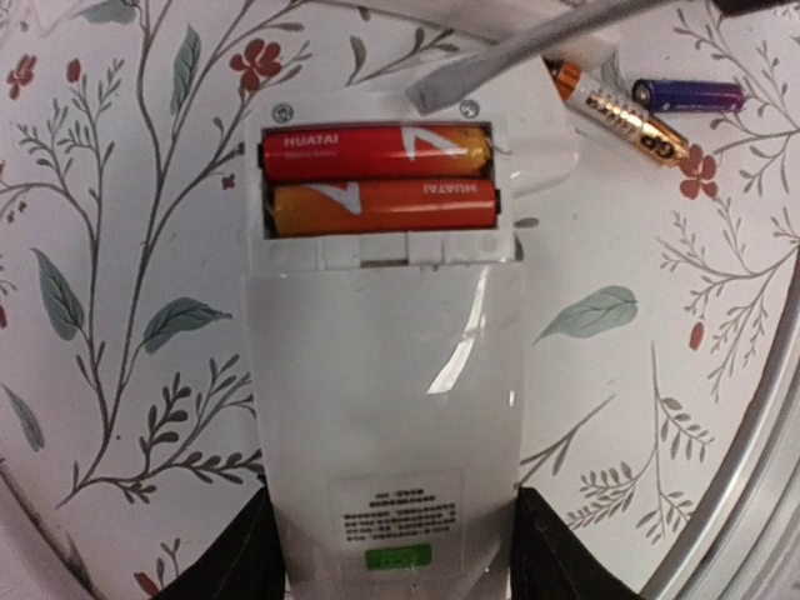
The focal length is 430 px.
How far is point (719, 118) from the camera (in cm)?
10.4
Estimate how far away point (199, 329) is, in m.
0.10
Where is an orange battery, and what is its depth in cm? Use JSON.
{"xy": [356, 206], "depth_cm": 7.8}
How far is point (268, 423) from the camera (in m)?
0.08
